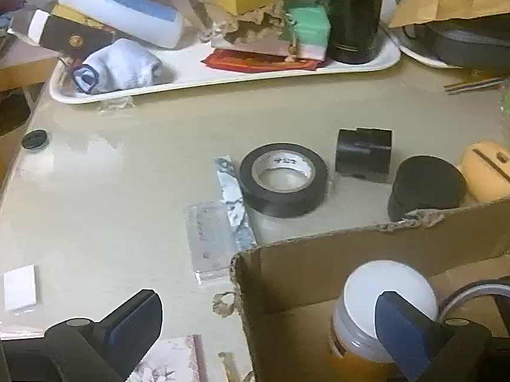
Query: Is it false or true that the black tape roll lies on the side of the black block at [365, 154] opposite the right?
(A) true
(B) false
Result: (A) true
Query: Does the black block at [365, 154] come after or before the image centre in a left-to-right scan?
(A) after
(B) before
Result: (A) after
Query: In a depth map from this camera where larger values mean farther, would the orange pouch have a smaller value than the white-lidded jar?
(A) yes
(B) no
Result: (B) no
